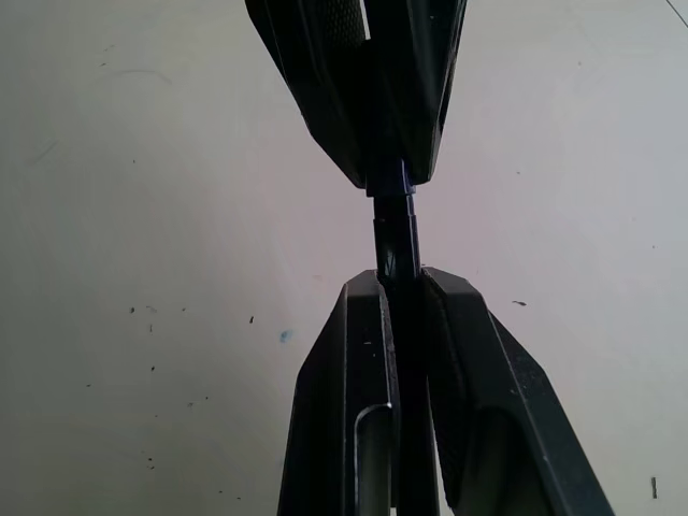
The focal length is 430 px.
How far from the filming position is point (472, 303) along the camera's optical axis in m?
0.074

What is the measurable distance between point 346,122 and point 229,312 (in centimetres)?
7.5

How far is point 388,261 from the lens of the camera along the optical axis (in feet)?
0.304

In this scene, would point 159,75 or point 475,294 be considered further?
point 159,75

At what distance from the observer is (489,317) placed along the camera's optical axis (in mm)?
71

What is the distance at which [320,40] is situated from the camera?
0.070 meters

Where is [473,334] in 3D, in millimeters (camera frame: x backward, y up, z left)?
(-67, -12, -21)

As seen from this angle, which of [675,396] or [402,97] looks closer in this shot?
[402,97]

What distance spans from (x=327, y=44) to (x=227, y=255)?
0.085 m

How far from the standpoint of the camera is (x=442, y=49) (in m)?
0.072

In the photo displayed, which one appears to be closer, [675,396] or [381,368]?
[381,368]

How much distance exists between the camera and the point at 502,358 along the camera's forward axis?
0.064 m

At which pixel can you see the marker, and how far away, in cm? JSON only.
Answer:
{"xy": [396, 244], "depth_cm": 9.3}

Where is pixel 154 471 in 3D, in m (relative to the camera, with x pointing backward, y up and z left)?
(-0.108, -0.055, 0.047)

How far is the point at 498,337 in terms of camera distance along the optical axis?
0.221 ft

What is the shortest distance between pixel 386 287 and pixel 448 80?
0.141ft

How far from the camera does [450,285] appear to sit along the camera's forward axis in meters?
0.082

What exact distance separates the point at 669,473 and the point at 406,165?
11.2cm
